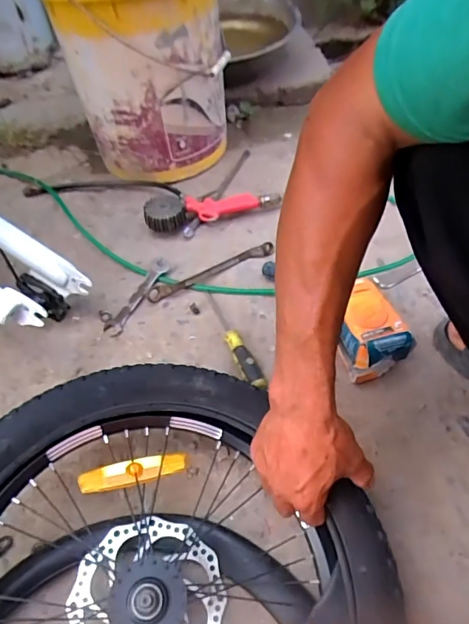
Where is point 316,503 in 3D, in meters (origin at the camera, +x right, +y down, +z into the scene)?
(0.073, 0.170, 0.399)

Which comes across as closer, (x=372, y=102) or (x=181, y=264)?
(x=372, y=102)

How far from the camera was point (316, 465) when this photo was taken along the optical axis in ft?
1.28

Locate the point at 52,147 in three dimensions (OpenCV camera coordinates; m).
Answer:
(-0.410, -0.370, 1.020)

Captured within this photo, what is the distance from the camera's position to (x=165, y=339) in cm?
67.3

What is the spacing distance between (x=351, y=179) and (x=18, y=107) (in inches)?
43.49

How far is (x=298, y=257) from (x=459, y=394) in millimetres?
375

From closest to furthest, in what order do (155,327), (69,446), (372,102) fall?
(372,102)
(69,446)
(155,327)

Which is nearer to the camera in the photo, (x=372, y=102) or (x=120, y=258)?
(x=372, y=102)

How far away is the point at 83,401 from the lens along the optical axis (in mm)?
470

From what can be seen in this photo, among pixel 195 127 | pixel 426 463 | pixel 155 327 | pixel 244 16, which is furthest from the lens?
pixel 244 16

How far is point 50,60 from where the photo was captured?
133.3 centimetres

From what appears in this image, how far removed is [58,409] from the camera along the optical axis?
0.46 m

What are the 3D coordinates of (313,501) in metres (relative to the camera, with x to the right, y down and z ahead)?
(0.070, 0.168, 0.397)

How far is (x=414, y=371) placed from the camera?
614 mm

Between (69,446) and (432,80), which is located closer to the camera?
(432,80)

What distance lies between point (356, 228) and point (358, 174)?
40mm

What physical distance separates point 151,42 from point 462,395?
697mm

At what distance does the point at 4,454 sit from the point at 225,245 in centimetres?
48.1

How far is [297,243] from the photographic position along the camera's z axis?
1.150 ft

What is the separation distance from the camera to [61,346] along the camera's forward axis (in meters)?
0.68

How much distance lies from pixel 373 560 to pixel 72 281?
0.52 meters

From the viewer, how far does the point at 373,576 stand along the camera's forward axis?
0.40 meters
